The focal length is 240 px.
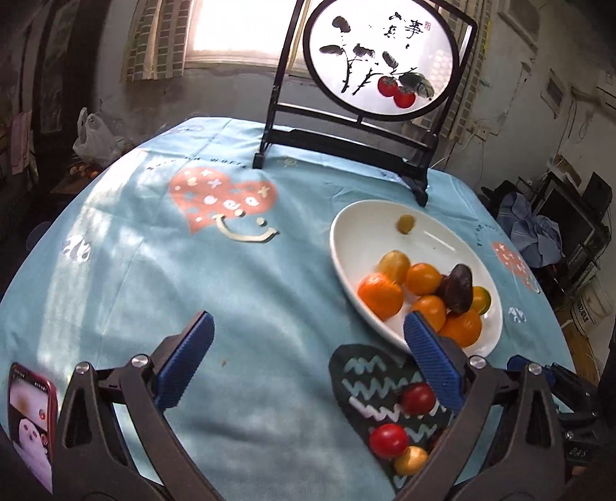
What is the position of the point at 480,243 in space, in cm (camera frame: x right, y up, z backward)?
(34.8, 0.1, -38.5)

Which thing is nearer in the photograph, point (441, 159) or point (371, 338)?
point (371, 338)

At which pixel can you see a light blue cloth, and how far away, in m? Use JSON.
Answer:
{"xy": [192, 278], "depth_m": 0.204}

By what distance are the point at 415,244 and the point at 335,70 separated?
1.155 ft

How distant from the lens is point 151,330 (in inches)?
6.14

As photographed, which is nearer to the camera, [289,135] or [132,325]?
[132,325]

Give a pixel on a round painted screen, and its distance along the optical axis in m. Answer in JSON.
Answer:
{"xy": [380, 58], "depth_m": 0.327}

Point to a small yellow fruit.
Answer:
(410, 459)

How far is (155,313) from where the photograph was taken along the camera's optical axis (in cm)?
16.7

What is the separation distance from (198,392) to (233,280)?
0.110m

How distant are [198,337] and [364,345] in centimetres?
15.4

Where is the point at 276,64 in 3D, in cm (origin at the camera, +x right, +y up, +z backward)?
(-13.7, 78.3, -80.5)

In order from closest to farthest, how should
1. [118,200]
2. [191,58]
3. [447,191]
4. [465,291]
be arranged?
[465,291]
[118,200]
[447,191]
[191,58]

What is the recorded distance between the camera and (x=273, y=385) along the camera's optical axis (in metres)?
0.157

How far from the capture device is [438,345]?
0.078m

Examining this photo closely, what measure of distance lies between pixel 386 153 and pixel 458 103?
0.697 metres

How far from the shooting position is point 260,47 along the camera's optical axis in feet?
2.512

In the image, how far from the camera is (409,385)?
175 mm

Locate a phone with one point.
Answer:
(32,416)

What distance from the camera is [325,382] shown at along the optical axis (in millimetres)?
166

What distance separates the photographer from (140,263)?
0.195 metres

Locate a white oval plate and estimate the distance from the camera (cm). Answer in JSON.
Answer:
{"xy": [357, 231], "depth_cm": 30.4}

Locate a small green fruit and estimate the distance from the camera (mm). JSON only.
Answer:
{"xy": [405, 223], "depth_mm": 335}
